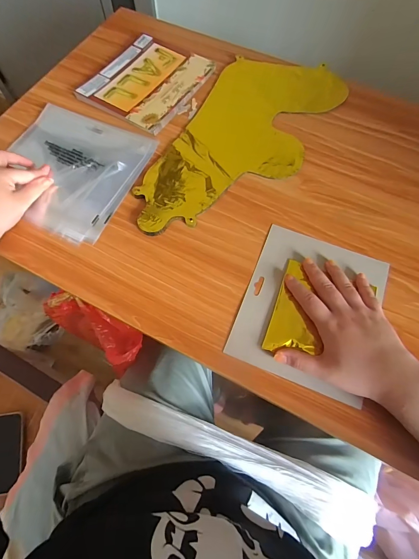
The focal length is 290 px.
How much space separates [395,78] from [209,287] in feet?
3.04

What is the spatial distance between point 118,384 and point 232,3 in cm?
90.5

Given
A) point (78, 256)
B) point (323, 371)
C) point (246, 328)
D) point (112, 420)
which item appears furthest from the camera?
point (112, 420)

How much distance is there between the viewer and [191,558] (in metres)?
0.26

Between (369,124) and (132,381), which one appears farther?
(132,381)

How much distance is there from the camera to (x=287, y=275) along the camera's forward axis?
375mm

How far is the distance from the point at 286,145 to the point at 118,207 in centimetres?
27.7

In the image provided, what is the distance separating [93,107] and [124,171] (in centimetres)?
14.8

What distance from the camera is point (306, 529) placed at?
430 mm

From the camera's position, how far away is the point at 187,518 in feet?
1.00

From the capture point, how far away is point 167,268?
390mm

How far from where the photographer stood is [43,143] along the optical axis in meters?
0.46

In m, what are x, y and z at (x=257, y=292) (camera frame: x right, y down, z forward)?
(0.061, 0.017, 0.374)

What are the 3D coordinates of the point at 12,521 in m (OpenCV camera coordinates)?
(-0.344, 0.422, 0.509)

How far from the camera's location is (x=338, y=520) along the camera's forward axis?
1.449ft

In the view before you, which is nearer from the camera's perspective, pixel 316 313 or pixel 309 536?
pixel 316 313

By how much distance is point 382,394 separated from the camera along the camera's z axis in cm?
29.6

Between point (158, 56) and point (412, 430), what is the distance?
66.7 centimetres

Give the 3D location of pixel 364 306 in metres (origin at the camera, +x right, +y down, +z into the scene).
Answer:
(0.180, 0.031, 0.338)

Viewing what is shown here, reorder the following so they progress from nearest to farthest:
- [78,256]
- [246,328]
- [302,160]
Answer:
1. [246,328]
2. [78,256]
3. [302,160]

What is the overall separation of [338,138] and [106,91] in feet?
1.29

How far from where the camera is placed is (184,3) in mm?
716

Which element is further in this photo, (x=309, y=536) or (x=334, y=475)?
(x=334, y=475)
